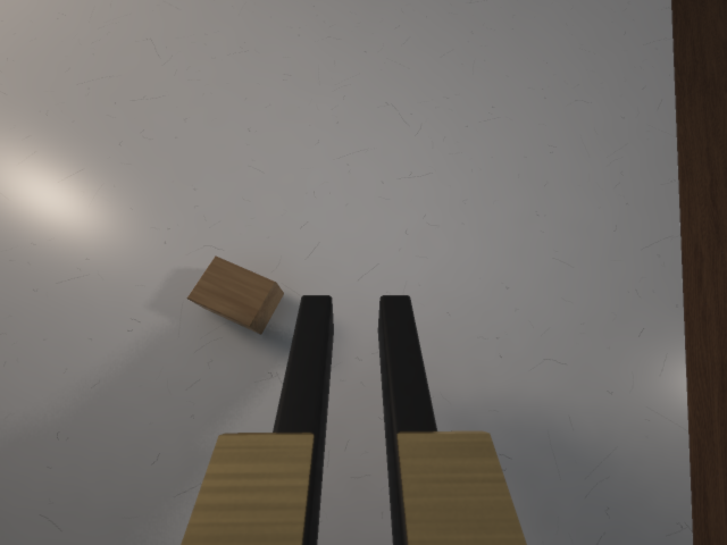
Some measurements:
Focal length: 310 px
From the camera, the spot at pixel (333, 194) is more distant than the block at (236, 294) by 1.6in.
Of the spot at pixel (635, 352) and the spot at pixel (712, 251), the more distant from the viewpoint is the spot at pixel (712, 251).
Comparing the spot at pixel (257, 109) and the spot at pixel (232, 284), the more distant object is the spot at pixel (257, 109).
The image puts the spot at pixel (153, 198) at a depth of 6.7in.
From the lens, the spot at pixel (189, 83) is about 7.9in away.
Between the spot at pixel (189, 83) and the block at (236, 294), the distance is 6.2in.
